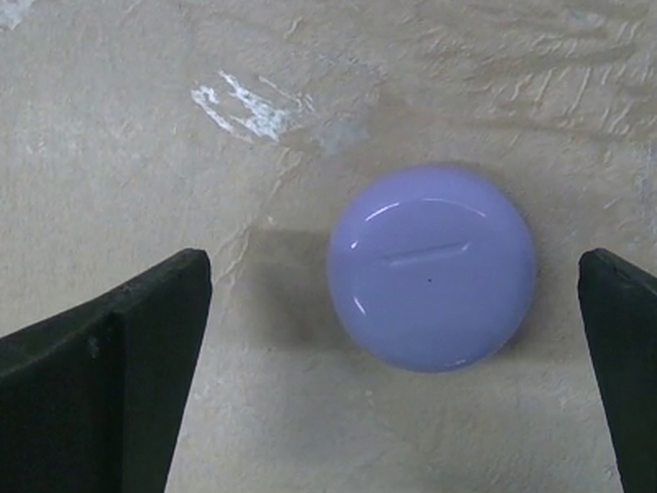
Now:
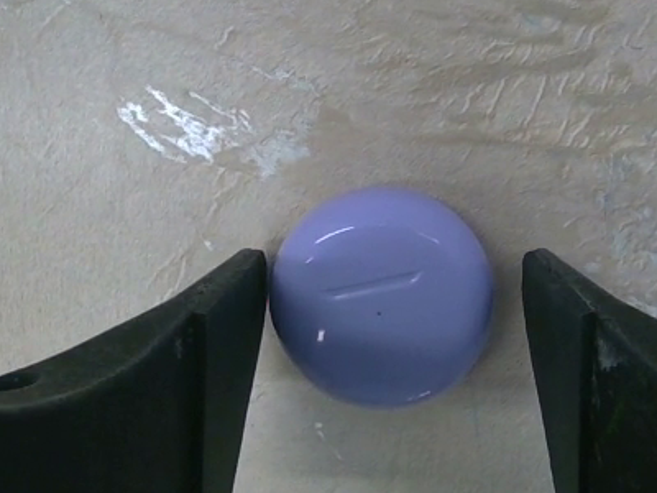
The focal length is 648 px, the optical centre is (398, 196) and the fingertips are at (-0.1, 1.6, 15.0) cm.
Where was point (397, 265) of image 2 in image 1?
[447, 236]
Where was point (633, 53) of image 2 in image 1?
out of view
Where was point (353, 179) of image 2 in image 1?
[409, 160]
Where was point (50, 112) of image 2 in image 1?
[128, 93]
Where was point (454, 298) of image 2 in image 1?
[498, 268]
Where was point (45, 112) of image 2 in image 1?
[124, 93]
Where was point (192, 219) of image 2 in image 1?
[257, 195]
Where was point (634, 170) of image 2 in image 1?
out of view
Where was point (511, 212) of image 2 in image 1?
[555, 193]
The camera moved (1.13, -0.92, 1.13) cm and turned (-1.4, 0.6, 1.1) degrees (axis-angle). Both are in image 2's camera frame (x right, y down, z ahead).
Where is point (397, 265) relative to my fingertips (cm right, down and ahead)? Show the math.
Same point in image 1: (447, 236)
Lens distortion: small
Without the rotation = (447, 236) rotated by (1.4, -0.6, -1.1) degrees = (441, 219)
Disparity in y = 219 - 265 = -46 px
Pixels from centre = 219 - 196 = 23 px
Depth = (focal length * move down - pixels from centre * move ahead) / disparity = (648 * (-0.92) - 23 * 1.13) / (-46) = (-596.16 - 25.99) / (-46) = -622.15 / (-46) = 13.5 cm
Right of the camera = (x - centre x) * depth / focal length = (397 - 398) * 13.5 / 648 = 0.0 cm
Down from the camera = (y - centre y) * depth / focal length = (265 - 196) * 13.5 / 648 = 1.4 cm
From the fingertips = (right, down, depth) - fingertips = (0.0, 1.4, 13.5) - (-0.1, 1.6, 15.0) = (0.1, -0.2, -1.5) cm
If I closed now, would that point be between the fingertips? maybe
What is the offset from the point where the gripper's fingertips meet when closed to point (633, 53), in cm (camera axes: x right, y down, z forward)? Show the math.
Same point in image 1: out of view, so can't triangulate
Depth ≈ 14.6 cm
Right of the camera = (x - centre x) * depth / focal length = (633 - 398) * 14.6 / 648 = 5.3 cm
Down from the camera = (y - centre y) * depth / focal length = (53 - 196) * 14.6 / 648 = -3.2 cm
From the fingertips = (right, down, depth) - fingertips = (5.3, -3.2, 14.6) - (-0.1, 1.6, 15.0) = (5.4, -4.8, -0.4) cm
If I closed now, would that point be between the fingertips? no
